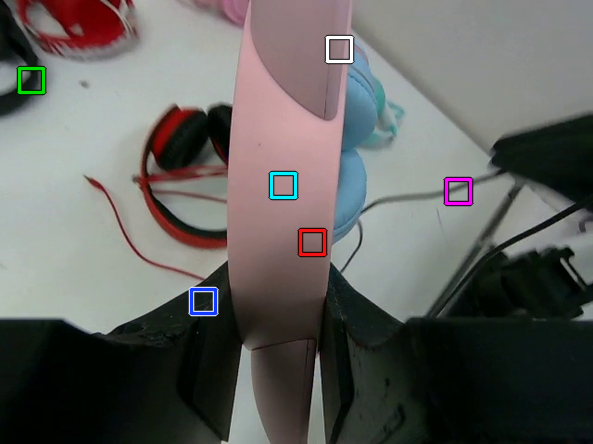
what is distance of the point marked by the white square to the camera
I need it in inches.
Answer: 3.3 inches
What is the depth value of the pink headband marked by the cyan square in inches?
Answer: 3.6 inches
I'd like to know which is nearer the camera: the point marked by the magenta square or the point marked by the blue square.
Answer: The point marked by the blue square
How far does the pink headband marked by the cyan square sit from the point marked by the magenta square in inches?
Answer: 24.3 inches
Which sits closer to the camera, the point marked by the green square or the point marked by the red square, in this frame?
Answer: The point marked by the red square
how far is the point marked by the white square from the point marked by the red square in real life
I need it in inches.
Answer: 1.9 inches
